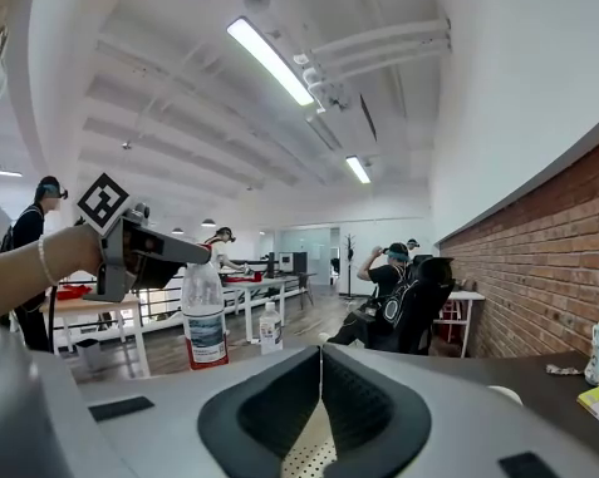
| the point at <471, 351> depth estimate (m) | 1.22 |
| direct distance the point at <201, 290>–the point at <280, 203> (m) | 5.89 |
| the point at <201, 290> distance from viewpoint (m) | 0.25 |
